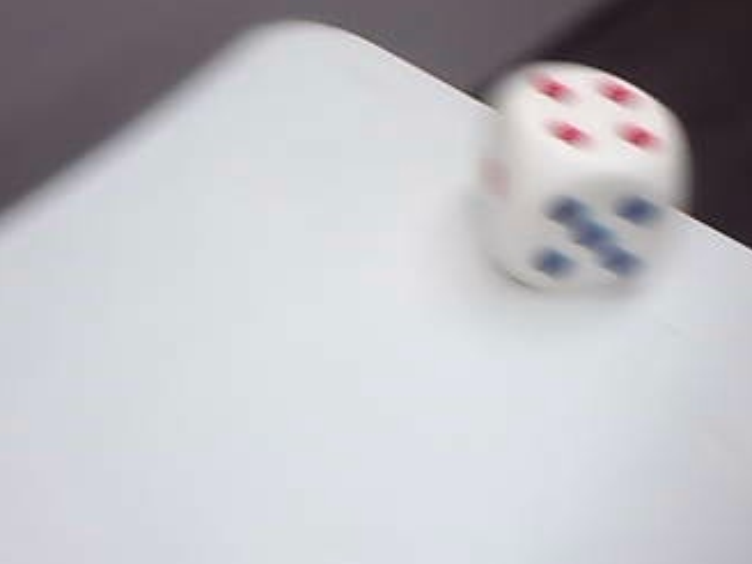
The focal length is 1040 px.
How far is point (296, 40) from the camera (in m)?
0.646
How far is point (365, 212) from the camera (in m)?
0.545
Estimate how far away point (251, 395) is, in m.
0.454
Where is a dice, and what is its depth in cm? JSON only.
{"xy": [588, 170], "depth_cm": 46.6}
